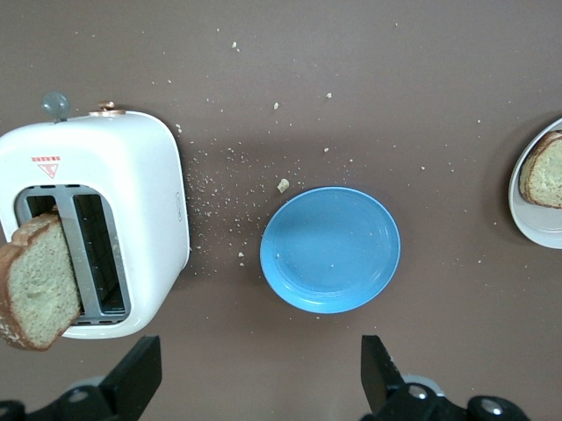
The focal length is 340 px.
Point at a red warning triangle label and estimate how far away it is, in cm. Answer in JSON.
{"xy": [49, 168], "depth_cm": 29.1}
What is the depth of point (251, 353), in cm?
56.4
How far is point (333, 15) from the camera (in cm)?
39.8
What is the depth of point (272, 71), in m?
0.42
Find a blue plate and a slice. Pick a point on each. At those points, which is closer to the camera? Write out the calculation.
Blue plate: at (330, 249), depth ≈ 49.6 cm
Slice: at (39, 300), depth ≈ 29.3 cm
Depths: 29.3 < 49.6
Closer to the camera: slice
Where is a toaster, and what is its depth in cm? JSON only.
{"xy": [104, 167], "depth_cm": 29.4}
